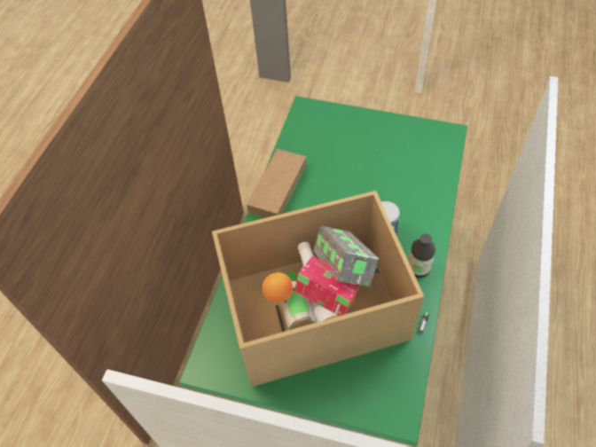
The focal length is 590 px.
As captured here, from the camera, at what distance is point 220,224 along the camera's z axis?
2.328m

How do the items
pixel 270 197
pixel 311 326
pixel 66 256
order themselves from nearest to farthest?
pixel 311 326 < pixel 66 256 < pixel 270 197

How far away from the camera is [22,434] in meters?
2.094

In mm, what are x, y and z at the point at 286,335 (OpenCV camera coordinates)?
(-22, 230, 1212)

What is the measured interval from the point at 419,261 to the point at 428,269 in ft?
0.183

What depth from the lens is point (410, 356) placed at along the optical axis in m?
1.403

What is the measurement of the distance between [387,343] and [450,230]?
0.395 meters

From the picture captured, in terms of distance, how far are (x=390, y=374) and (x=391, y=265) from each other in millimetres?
256

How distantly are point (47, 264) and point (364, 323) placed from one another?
0.684m

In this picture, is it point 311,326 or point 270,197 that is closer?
point 311,326

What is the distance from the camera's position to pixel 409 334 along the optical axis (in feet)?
4.584

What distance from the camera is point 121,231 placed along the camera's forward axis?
155.9cm

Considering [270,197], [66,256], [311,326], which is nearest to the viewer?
[311,326]

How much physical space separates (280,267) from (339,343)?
31.4 cm

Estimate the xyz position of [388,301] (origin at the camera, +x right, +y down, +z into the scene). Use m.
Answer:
(0.230, 0.196, 1.487)

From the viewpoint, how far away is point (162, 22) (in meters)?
1.545

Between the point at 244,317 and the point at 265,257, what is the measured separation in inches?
6.18

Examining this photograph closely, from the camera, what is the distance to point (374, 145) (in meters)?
1.797

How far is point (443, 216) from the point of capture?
163.3 cm

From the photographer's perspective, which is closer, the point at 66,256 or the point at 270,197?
the point at 66,256

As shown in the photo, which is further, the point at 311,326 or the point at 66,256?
the point at 66,256

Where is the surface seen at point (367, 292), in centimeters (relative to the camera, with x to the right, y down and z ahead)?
(17.8, 17.6, 150.4)

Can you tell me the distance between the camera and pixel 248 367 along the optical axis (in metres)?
1.286
